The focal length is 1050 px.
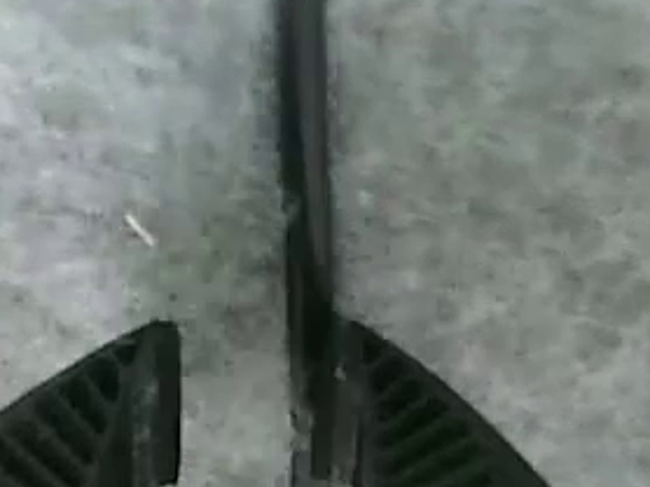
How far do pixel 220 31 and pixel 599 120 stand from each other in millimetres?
41

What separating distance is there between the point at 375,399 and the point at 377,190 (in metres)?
0.02

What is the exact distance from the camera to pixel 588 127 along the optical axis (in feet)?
0.37

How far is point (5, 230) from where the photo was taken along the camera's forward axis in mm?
115

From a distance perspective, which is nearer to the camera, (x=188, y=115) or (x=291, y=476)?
(x=188, y=115)

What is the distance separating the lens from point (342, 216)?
11.7 centimetres

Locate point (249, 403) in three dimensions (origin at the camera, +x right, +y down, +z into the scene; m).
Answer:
(-0.009, 0.019, 0.127)

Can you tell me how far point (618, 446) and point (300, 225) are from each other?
0.161 feet

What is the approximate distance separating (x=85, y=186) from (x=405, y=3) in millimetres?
39

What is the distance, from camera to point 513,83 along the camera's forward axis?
111mm

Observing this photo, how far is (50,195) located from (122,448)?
28 mm

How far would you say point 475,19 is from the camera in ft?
0.35

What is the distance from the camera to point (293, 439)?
0.426ft

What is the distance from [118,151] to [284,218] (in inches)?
0.77

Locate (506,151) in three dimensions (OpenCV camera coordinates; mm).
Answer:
(19, -10, 114)

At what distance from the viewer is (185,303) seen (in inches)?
4.74

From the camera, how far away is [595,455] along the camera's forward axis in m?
0.13

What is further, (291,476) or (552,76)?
(291,476)

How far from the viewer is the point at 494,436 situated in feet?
0.35

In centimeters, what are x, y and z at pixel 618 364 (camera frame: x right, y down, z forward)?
(3.4, 1.4, 12.7)
